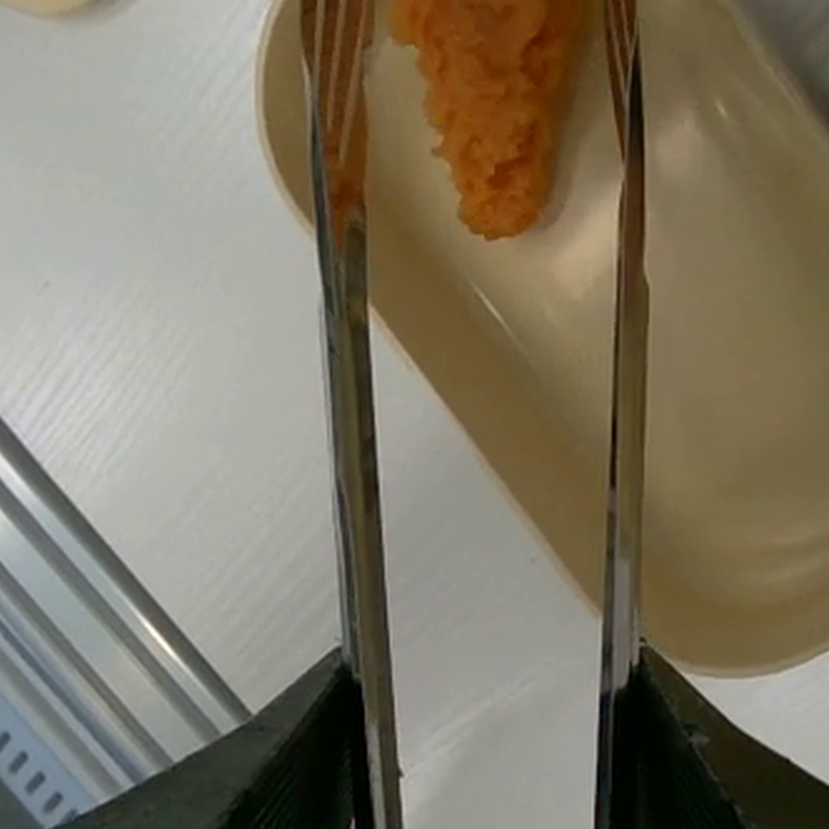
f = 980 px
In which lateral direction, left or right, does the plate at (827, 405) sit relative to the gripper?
right
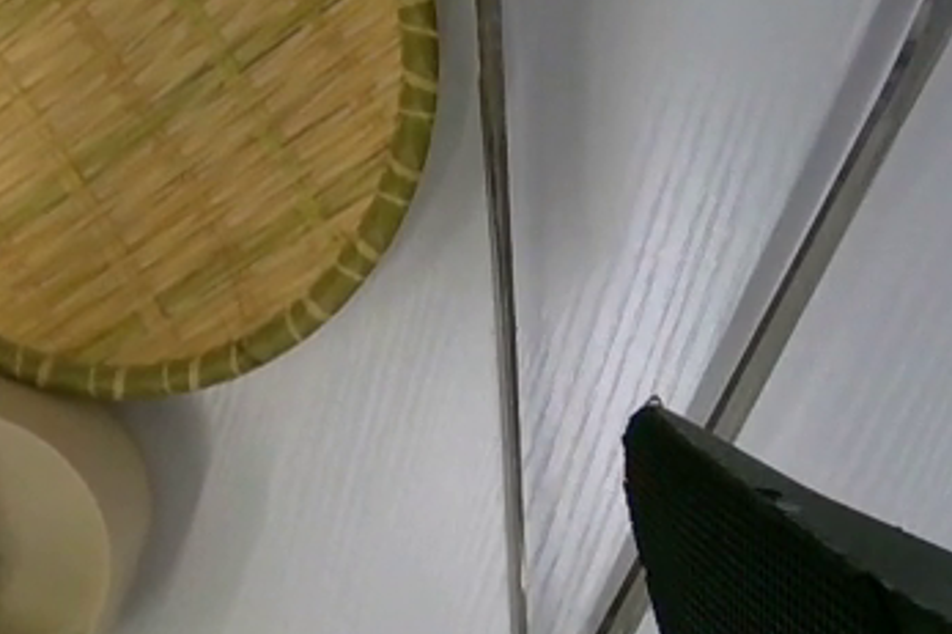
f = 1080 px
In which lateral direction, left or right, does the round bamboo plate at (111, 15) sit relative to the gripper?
left
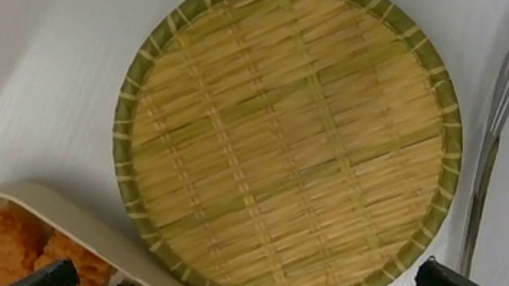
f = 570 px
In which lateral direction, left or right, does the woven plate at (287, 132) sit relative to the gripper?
right
